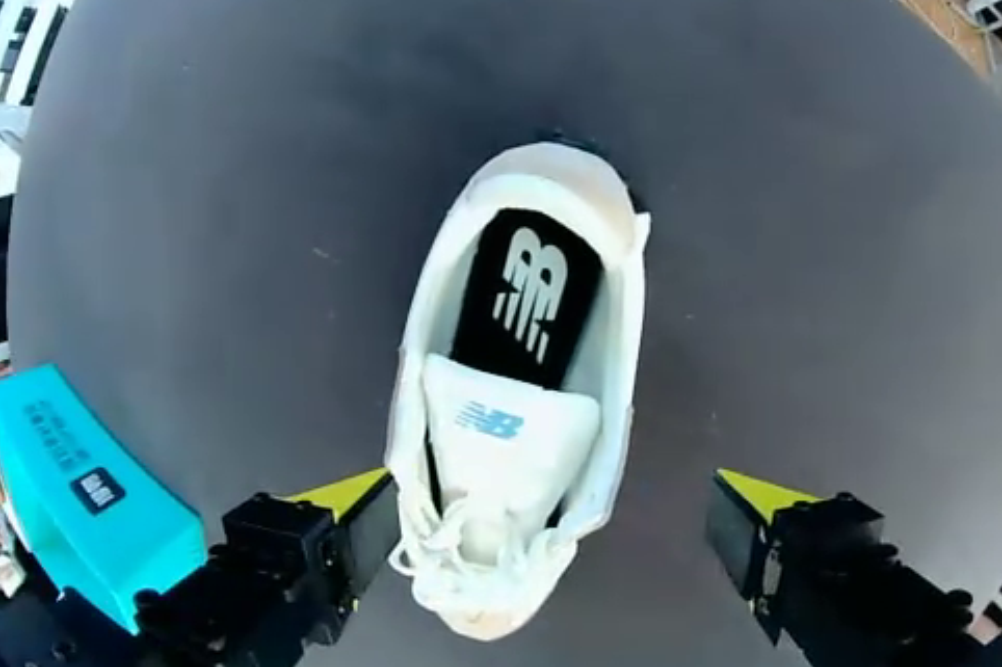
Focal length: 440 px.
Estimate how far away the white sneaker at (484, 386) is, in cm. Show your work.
True span ≈ 9.0 cm
Endpoints: (397, 376), (631, 405)
Span in pixels = √((631 − 397)² + (405 − 376)²) = 236 px
Distance from the camera = focal length × true span ÷ span in pixels = 440 × 9.0 ÷ 236 = 16.8 cm
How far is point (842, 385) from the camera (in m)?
0.243
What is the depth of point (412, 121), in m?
0.233
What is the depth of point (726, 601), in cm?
27.1
